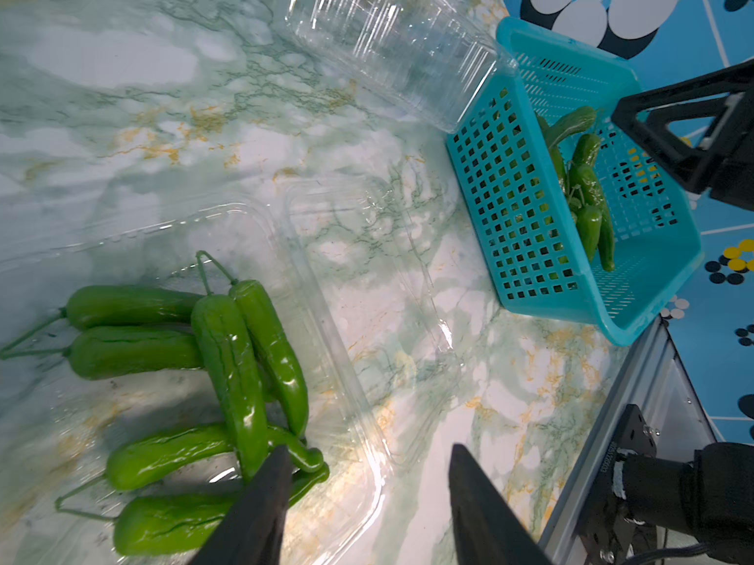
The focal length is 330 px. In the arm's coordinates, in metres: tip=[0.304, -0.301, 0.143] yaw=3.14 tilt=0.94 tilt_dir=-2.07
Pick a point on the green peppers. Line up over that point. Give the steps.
Green peppers: pixel (228, 366)
Spot straight below the gripper: (265, 433)
Error right in the picture ≈ -0.023 m
Error up in the picture ≈ 0.030 m
Picture right, in the arm's axes = (cos(yaw), sin(yaw)) = (cos(3.14), sin(3.14)) = (-1.000, 0.002)
Picture up, in the arm's axes = (-sin(yaw), cos(yaw)) = (-0.002, -1.000)
Move = error right · picture right + error up · picture up = -0.023 · (-1.000, 0.002) + 0.030 · (-0.002, -1.000) = (0.023, -0.030) m
Goal = tip + move = (0.304, -0.301) + (0.023, -0.030) = (0.327, -0.331) m
Distance to move = √(0.023² + (-0.030)²) = 0.038 m
Lined up already (within 0.02 m)? 0.038 ≥ 0.02, so no
